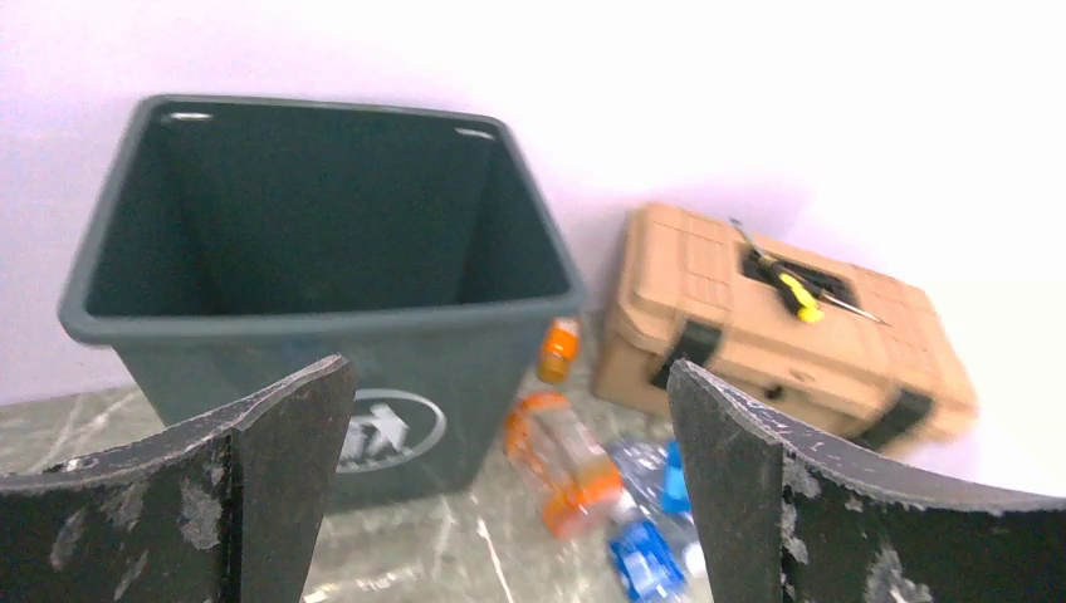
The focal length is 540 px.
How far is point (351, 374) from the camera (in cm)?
15.1
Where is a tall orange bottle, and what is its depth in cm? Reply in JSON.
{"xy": [560, 460], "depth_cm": 56.7}
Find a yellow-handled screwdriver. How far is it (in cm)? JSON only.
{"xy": [793, 292], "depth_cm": 63.7}
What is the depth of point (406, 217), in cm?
58.2
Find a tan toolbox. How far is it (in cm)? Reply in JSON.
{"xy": [781, 327], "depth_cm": 62.4}
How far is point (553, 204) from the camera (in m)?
0.71
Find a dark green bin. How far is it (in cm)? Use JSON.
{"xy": [316, 324], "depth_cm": 32.1}
